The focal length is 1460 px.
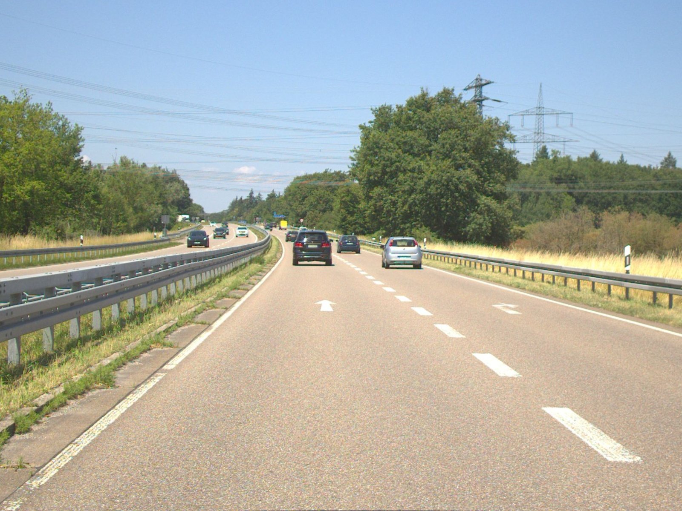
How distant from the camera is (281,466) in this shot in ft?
31.4

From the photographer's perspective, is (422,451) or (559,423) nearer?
(422,451)

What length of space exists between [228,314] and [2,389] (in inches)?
579

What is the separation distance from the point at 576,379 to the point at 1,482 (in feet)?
27.1

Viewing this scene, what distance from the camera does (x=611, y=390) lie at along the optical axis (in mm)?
14710

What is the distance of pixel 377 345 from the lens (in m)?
20.4

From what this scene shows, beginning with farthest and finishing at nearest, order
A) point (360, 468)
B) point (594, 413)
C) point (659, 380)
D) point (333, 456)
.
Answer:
point (659, 380)
point (594, 413)
point (333, 456)
point (360, 468)

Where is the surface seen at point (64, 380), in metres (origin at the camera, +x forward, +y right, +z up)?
(13.93, -2.63, -1.19)

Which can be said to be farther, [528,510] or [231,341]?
[231,341]

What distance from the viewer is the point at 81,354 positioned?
56.9 feet

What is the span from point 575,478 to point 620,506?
965mm

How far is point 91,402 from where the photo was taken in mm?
13157

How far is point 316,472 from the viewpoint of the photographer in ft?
30.7

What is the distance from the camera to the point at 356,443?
1066 centimetres

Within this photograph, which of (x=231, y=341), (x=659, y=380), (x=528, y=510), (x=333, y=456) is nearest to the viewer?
(x=528, y=510)

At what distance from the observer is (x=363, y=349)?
19.4m

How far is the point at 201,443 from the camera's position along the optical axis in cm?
1058

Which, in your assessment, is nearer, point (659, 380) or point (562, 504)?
point (562, 504)

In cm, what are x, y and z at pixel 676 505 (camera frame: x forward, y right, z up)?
(841, 193, -143)

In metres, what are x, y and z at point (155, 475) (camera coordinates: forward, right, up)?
(9.21, -1.17, -1.38)

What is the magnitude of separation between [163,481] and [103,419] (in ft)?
10.5

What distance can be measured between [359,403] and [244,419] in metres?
1.60

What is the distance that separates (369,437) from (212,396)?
3.01 m
